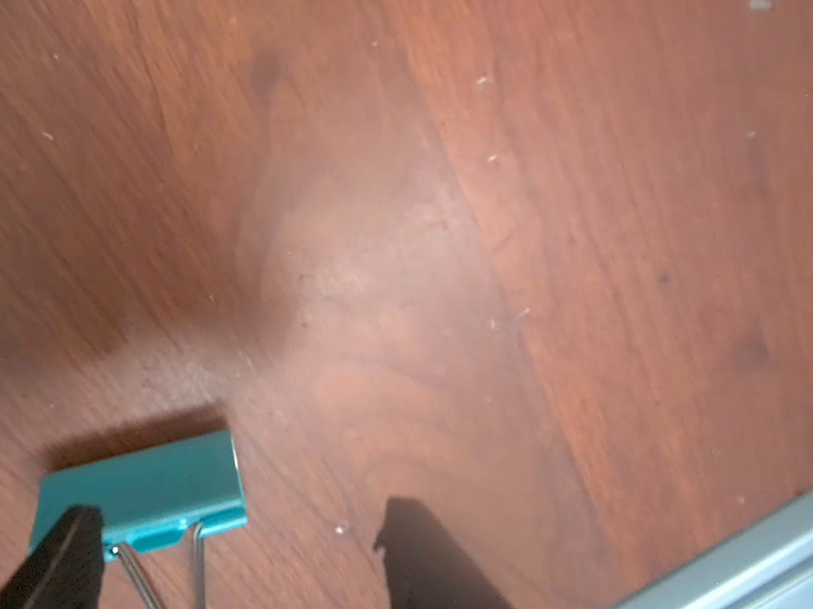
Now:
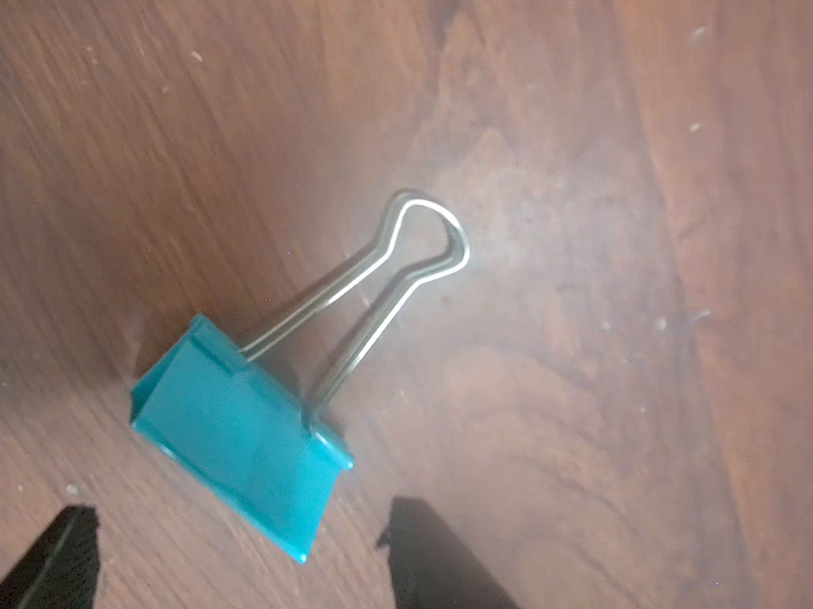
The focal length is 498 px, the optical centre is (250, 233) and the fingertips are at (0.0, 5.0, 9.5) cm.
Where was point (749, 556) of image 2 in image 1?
[598, 512]
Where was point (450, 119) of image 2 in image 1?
[286, 171]
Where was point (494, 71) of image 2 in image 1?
[317, 127]
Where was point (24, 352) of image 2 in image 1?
out of view
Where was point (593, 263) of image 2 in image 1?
[427, 280]
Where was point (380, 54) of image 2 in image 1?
[215, 121]
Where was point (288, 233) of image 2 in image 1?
[154, 283]
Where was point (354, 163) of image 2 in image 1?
[206, 217]
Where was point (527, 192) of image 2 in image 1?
[362, 226]
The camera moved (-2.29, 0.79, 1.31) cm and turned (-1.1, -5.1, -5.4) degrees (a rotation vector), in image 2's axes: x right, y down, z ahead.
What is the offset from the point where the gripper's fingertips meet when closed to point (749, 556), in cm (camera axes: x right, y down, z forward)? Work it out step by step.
In image 1: (598, 512)
Lens distortion: small
Corrected for the turn = (598, 512) rotated by (1.1, 5.1, 5.4) degrees = (634, 553)
Parallax in x = 634 - 749 = -115 px
Pixels from centre = 634 - 250 = 384 px
Depth = (focal length * move right - pixels from centre * move ahead) / parallax = (498 * (-2.29) - 384 * 1.31) / (-115) = (-1140.42 - 503.04) / (-115) = -1643.46 / (-115) = 14.3 cm
Right of the camera: about 14.4 cm
Down from the camera: about 8.7 cm
Offset = (right, down, depth) - fingertips = (14.4, 8.7, 14.3) - (0.0, 5.0, 9.5) = (14.4, 3.7, 4.8) cm
Between the fingers? no
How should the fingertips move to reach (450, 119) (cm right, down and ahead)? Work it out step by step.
In image 1: (286, 171)
Lens distortion: small
Corrected for the turn = (286, 171) rotated by (1.1, 5.1, 5.4) degrees = (337, 166)
Parallax in x = 337 - 450 = -113 px
Pixels from centre = 337 - 250 = 87 px
Depth = (focal length * move right - pixels from centre * move ahead) / parallax = (498 * (-2.29) - 87 * 1.31) / (-113) = (-1140.42 - 113.97) / (-113) = -1254.39 / (-113) = 11.1 cm
Right of the camera = (x - centre x) * depth / focal length = (450 - 250) * 11.1 / 498 = 4.5 cm
Down from the camera = (y - centre y) * depth / focal length = (119 - 233) * 11.1 / 498 = -2.5 cm
Offset = (right, down, depth) - fingertips = (4.5, -2.5, 11.1) - (0.0, 5.0, 9.5) = (4.5, -7.5, 1.6) cm
Between the fingers? no
